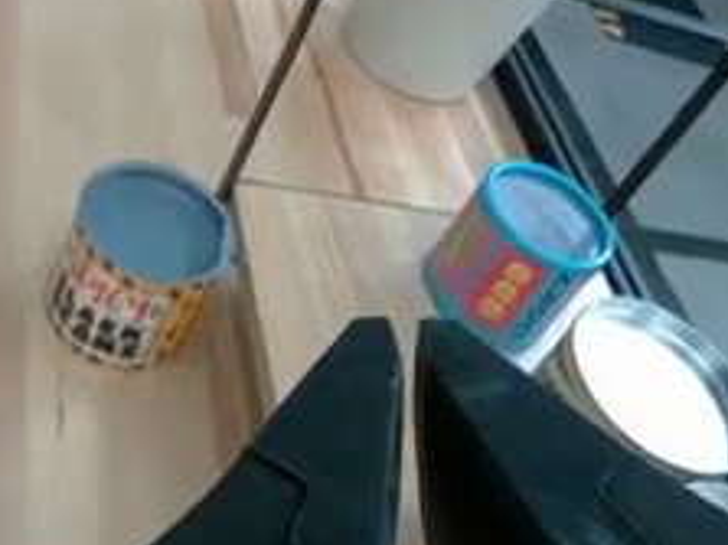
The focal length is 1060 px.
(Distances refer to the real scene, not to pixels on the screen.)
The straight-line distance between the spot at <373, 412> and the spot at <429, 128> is 57.1 cm.
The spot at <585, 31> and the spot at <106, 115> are 245.4 cm apart.
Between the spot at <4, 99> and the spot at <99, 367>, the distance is 15.9 cm.
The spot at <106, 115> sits 52.9 cm from the camera.
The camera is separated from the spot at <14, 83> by 51.5 cm.
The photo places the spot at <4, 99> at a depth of 50.6 cm.
